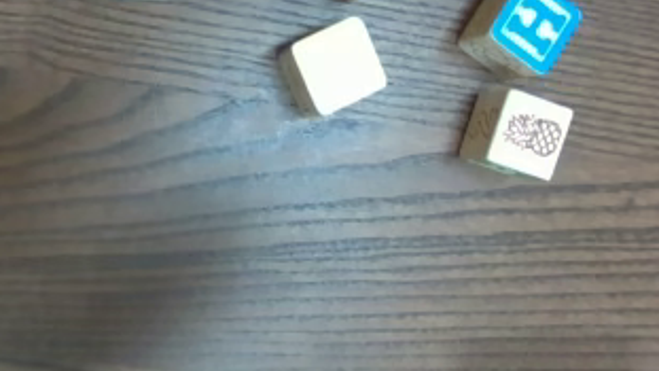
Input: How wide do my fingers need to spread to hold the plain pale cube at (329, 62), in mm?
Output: 35
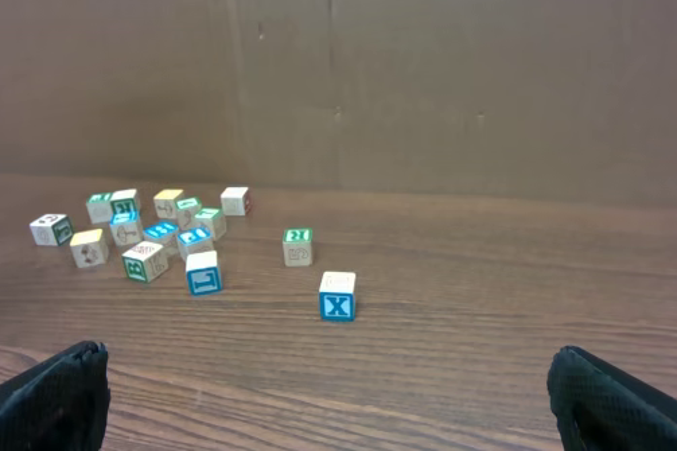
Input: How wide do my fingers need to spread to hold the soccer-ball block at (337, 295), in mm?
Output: 30
